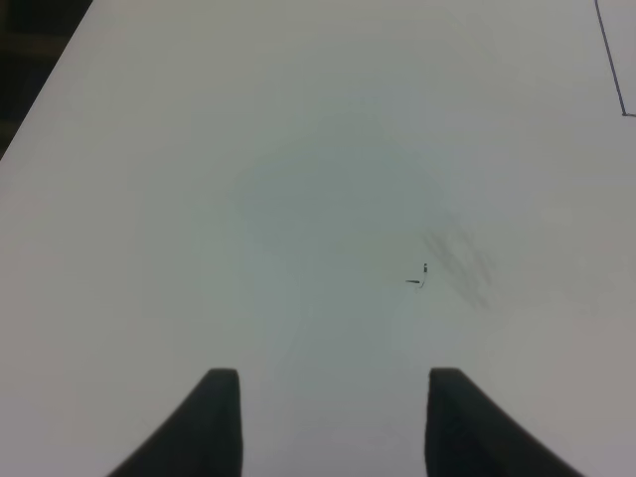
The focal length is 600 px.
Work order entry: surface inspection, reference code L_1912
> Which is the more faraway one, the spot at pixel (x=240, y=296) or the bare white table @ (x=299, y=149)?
bare white table @ (x=299, y=149)
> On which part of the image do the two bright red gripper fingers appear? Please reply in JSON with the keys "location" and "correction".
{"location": "bottom edge", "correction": "The gripper fingers are black, not bright red."}
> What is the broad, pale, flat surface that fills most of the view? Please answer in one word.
Table
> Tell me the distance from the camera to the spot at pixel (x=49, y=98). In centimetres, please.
48.3
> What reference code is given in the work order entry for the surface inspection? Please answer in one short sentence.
The reference code is L_1912.
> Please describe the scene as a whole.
The photograph looks onto a pale, nearly empty surface that bears a faint grey smudge and a few small black marks. Two dark gripper fingers extend into view from the bottom edge. A dark area is visible in the upper left corner, and a thin black line appears in the upper right.
